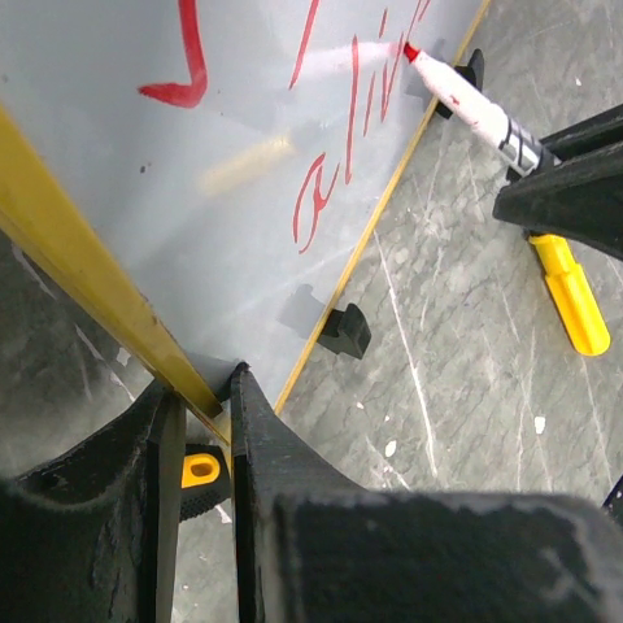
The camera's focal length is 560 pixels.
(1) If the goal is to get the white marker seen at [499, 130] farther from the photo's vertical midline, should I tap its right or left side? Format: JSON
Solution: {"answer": "left"}
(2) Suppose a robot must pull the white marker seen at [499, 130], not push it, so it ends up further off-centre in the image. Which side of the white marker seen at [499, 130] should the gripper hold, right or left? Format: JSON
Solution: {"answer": "right"}
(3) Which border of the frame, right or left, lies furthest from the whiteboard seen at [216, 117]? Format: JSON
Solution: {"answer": "right"}
